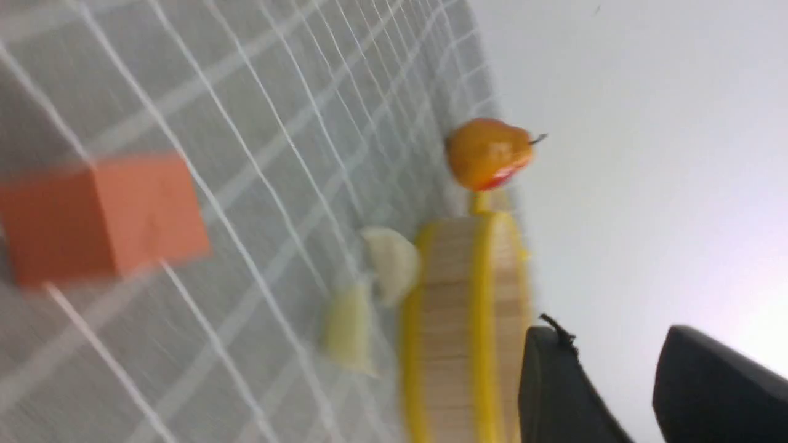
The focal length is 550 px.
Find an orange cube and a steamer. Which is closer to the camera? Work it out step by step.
Orange cube: pixel (101, 215), depth ≈ 14.1 cm
Steamer: pixel (461, 320), depth ≈ 38.7 cm
Depths: 14.1 < 38.7
Closer: orange cube
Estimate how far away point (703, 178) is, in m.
0.778
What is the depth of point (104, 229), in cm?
14.1
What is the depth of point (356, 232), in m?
0.390
